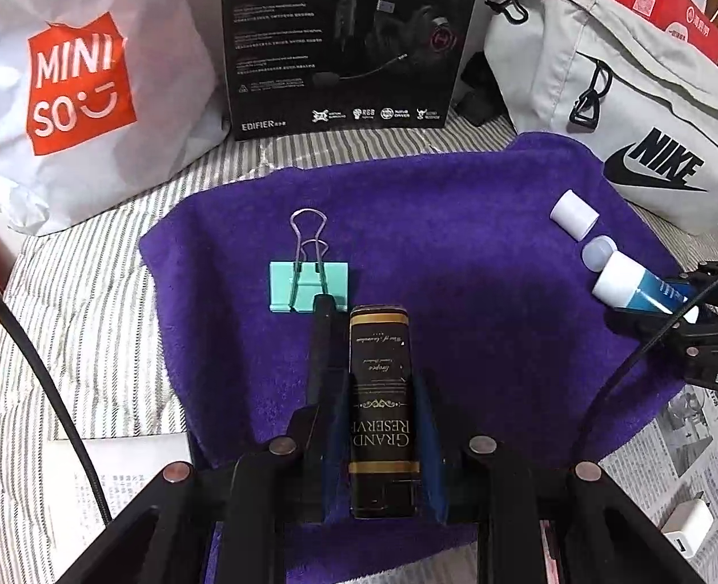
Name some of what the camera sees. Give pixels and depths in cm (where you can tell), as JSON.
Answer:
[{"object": "white charger", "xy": [686, 527]}, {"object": "teal binder clip", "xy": [309, 287], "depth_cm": 18.4}, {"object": "white shop bag", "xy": [77, 75]}, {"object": "black headset box", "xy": [352, 12], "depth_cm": 21.3}, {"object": "grey sling bag", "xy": [632, 87], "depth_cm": 20.6}, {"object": "purple towel", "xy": [443, 235], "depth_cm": 22.8}]

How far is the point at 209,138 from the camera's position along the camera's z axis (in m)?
0.269

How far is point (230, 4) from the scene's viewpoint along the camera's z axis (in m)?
0.184

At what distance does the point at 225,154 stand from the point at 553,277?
11.25 inches

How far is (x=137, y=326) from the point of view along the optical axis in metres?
0.183

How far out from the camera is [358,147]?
29.6 cm

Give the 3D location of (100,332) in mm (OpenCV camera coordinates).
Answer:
(-165, 25, 178)

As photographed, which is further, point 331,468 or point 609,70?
point 609,70

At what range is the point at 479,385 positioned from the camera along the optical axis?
16.9 centimetres

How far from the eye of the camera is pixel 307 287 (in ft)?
0.602

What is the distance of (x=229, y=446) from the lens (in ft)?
0.428

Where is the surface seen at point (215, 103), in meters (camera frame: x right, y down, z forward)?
(-0.128, -0.164, 0.257)

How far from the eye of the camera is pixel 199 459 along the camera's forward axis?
11.7cm

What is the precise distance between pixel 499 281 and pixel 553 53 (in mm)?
221

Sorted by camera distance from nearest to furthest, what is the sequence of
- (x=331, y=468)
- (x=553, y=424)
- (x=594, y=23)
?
1. (x=331, y=468)
2. (x=553, y=424)
3. (x=594, y=23)

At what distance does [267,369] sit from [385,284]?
0.082 m

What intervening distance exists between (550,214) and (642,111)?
15.7 cm

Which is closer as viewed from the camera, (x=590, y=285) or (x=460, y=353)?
(x=460, y=353)
